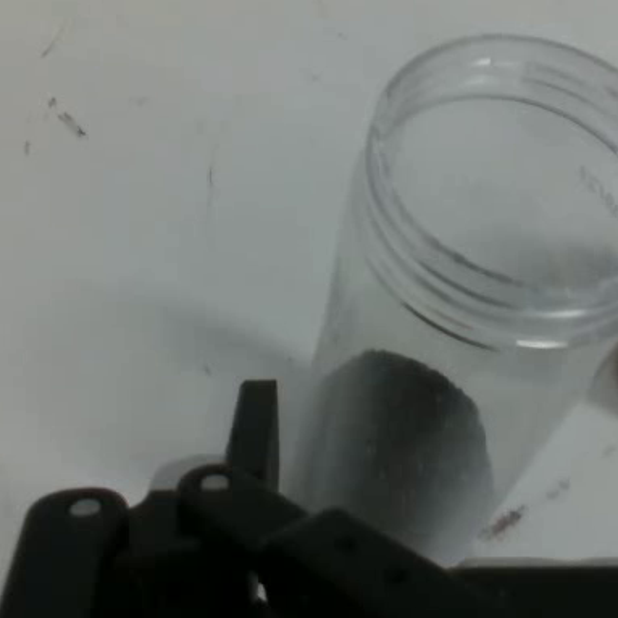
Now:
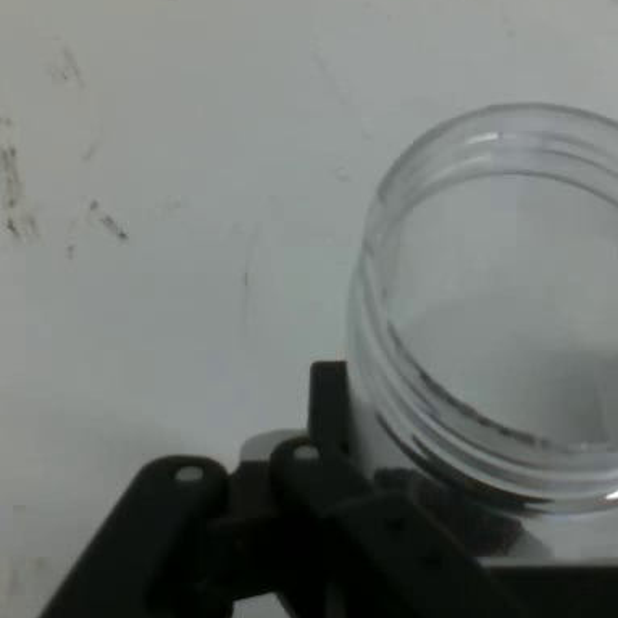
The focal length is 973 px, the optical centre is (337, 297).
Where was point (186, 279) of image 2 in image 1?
[147, 178]
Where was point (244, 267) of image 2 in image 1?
[209, 166]
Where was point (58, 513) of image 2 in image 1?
[10, 410]
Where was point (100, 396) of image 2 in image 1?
[56, 293]
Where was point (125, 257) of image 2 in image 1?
[84, 155]
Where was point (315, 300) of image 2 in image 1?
[283, 200]
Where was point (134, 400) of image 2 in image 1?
[91, 298]
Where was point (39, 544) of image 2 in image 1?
out of view
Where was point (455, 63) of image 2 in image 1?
out of view
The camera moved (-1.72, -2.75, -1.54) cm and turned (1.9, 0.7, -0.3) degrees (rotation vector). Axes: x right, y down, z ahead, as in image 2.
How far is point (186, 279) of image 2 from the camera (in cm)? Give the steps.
Match in image 1: (147, 178)
Lens distortion: small
Without the rotation = (147, 178) rotated by (-1.9, -0.7, 0.3) degrees = (136, 209)
Disparity in y = 209 - 279 = -70 px
Pixels from centre = 209 - 297 = -88 px
Depth = (focal length * move down - pixels from centre * move ahead) / disparity = (973 * (-2.75) - (-88) * (-1.54)) / (-70) = (-2675.75 - 135.52) / (-70) = -2811.27 / (-70) = 40.2 cm
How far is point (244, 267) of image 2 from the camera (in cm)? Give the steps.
Match in image 1: (209, 166)
Lens distortion: small
Without the rotation = (209, 166) rotated by (-1.9, -0.7, 0.3) degrees = (198, 198)
Disparity in y = 198 - 267 = -69 px
Pixels from centre = 198 - 297 = -99 px
Depth = (focal length * move down - pixels from centre * move ahead) / disparity = (973 * (-2.75) - (-99) * (-1.54)) / (-69) = (-2675.75 - 152.46) / (-69) = -2828.21 / (-69) = 41.0 cm
